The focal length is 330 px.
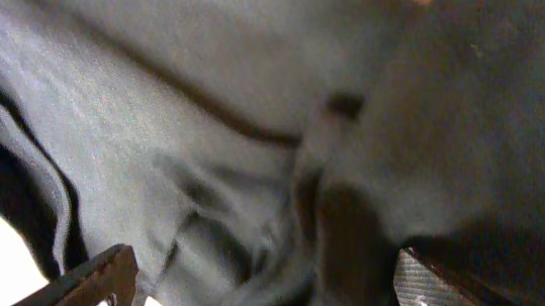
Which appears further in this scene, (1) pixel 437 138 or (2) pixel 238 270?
(2) pixel 238 270

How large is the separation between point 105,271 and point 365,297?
2.92 inches

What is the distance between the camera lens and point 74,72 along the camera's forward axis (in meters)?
0.12

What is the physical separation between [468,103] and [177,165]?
92 mm

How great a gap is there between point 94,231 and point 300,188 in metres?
0.11

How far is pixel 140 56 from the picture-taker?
0.11 metres

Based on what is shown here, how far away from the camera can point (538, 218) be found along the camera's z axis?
85 millimetres

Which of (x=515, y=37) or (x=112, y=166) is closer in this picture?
(x=515, y=37)

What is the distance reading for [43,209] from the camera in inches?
6.27

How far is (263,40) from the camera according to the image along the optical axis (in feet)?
0.32

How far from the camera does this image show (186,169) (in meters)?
0.12

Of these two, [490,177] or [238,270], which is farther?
[238,270]

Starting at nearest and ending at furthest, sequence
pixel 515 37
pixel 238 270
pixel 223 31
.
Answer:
pixel 515 37 → pixel 223 31 → pixel 238 270

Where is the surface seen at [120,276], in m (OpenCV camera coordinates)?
(-0.040, 0.033, 0.086)

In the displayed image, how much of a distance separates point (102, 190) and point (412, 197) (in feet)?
0.39

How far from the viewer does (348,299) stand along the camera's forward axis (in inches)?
4.03

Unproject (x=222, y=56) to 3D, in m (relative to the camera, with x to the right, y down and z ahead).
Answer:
(-0.016, -0.031, 0.103)

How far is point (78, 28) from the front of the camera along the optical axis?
11.6cm

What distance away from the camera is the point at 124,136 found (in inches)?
4.80

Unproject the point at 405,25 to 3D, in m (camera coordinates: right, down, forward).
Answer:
(0.034, -0.033, 0.084)

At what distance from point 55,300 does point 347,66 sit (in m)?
0.09

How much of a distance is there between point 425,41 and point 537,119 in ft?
0.11

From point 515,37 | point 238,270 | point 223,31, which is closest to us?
point 515,37
